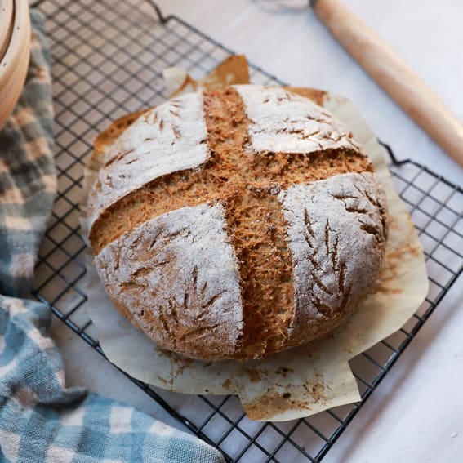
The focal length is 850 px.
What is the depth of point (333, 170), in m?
0.572
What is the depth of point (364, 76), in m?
0.733
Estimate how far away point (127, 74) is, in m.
0.730
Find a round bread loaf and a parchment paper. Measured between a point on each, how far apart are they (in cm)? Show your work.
Round bread loaf: pixel (238, 223), depth ≈ 54.8 cm
Parchment paper: pixel (292, 367), depth ≈ 57.5 cm
Gap across the image ≈ 10.4 cm
Depth gap = 57.5 − 54.8 = 2.7 cm
Distance = √(gap across the image² + depth gap²) = √(10.4² + 2.7²) = 10.7 cm
